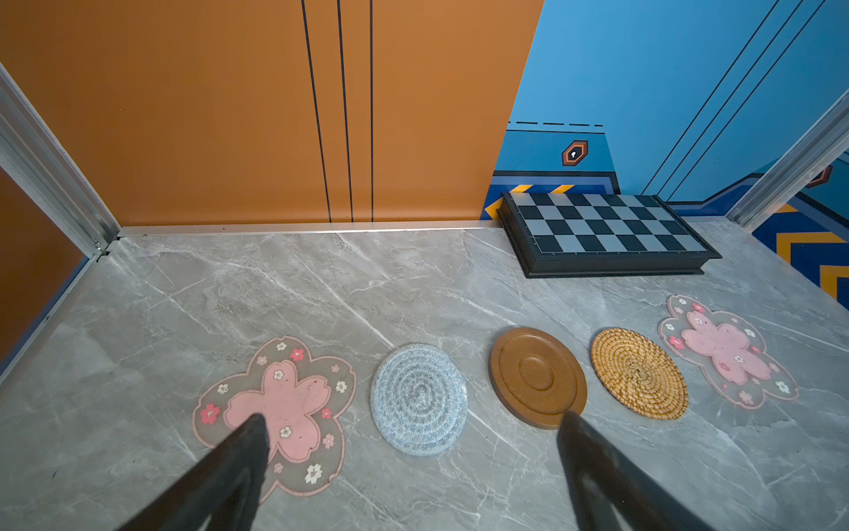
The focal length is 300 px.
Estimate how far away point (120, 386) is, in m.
0.30
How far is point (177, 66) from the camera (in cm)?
34.4
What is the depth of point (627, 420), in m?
0.33
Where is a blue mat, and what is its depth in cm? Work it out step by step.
Location: (418, 399)
Edge pixels: (369, 399), (467, 399)
Size in the image = 467 - 369 = 98 px
Physical size ≈ 10.4 cm
Depth = focal length × physical size / size in the image = 300 × 10.4 / 98 = 31.8 cm
